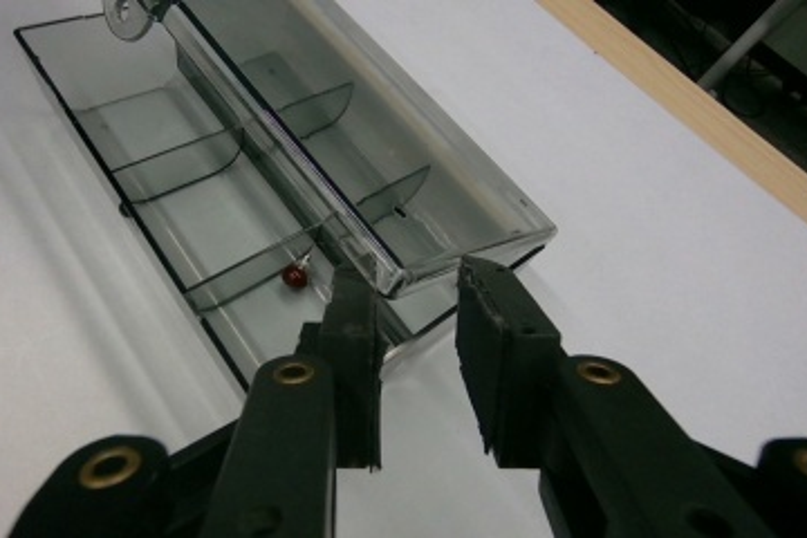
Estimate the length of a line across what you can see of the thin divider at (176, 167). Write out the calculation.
Physical size ~ 5.5 cm
Edge pixels: (124, 188), (243, 142)
Apparent size = sqrt((243 - 124)**2 + (188 - 142)**2) = 128 px
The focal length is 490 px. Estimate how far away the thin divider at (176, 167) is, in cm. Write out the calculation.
Depth = focal length * physical size / apparent size = 490 * 5.5 / 128 = 21.1 cm
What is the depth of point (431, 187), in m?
0.228
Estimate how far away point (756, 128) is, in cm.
154.5
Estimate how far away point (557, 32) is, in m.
0.349
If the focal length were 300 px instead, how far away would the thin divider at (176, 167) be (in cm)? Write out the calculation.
Depth = focal length * physical size / apparent size = 300 * 5.5 / 128 = 12.9 cm
